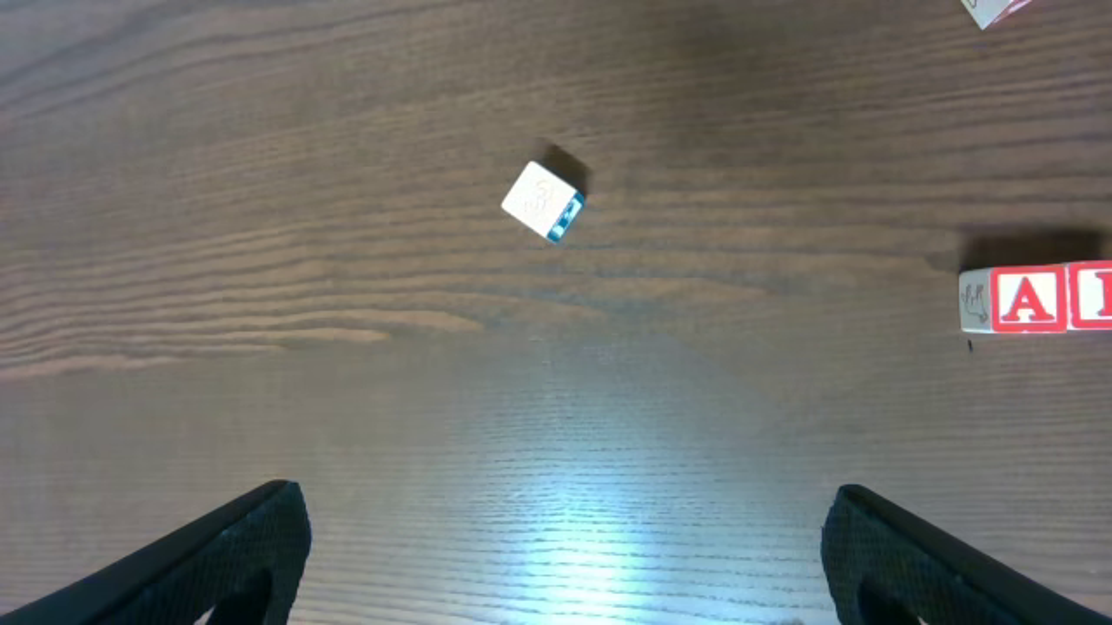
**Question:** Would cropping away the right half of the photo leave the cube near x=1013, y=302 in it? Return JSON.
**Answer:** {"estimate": "no"}

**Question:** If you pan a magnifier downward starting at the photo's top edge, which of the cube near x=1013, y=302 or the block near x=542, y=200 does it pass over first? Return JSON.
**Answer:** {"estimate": "the block"}

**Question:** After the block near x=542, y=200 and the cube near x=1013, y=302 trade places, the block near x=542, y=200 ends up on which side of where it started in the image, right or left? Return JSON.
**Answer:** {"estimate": "right"}

